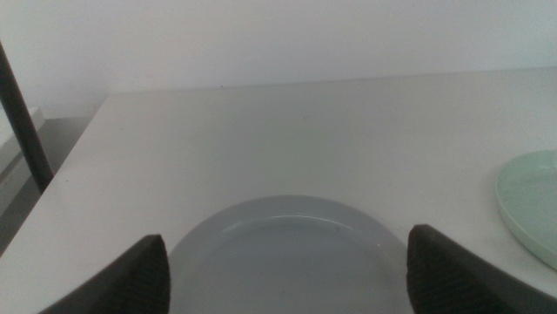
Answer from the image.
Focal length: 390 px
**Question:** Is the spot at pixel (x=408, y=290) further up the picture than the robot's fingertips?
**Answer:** no

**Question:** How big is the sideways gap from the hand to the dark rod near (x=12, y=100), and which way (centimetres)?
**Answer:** left by 26.3 centimetres

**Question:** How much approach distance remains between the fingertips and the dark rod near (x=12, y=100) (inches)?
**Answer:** approximately 11.1 inches

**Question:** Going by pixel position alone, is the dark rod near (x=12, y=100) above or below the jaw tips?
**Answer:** above

